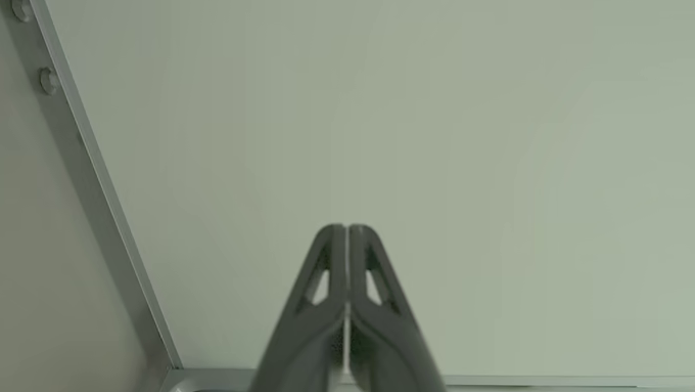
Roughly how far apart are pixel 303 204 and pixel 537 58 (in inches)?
13.77

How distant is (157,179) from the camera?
0.704 m

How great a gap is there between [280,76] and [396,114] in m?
0.150

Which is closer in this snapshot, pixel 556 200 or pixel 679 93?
pixel 679 93

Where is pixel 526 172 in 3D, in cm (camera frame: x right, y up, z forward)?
(23.2, 3.1, 65.3)

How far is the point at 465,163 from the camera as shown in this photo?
2.147ft

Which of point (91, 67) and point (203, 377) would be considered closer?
point (91, 67)

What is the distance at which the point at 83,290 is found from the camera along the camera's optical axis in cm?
75.6

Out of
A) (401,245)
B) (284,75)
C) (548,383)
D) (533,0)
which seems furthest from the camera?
(548,383)

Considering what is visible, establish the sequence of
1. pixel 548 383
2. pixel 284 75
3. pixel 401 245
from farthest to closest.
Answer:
1. pixel 548 383
2. pixel 401 245
3. pixel 284 75

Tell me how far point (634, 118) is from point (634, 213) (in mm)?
135

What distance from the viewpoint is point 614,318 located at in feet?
2.472

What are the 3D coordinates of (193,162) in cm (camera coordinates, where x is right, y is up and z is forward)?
(-21.2, 4.7, 68.6)

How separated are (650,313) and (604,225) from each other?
0.603 ft

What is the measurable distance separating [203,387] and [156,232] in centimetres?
34.6

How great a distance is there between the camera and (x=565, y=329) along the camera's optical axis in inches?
30.71

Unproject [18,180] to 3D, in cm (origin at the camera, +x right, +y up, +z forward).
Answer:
(-43.3, 2.1, 63.7)

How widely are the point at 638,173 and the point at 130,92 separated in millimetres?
654

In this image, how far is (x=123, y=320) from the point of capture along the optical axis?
0.859 m

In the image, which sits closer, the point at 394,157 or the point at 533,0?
the point at 533,0

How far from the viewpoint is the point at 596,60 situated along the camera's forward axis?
1.867 feet

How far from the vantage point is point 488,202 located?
2.235 ft

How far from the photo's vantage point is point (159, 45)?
0.608m
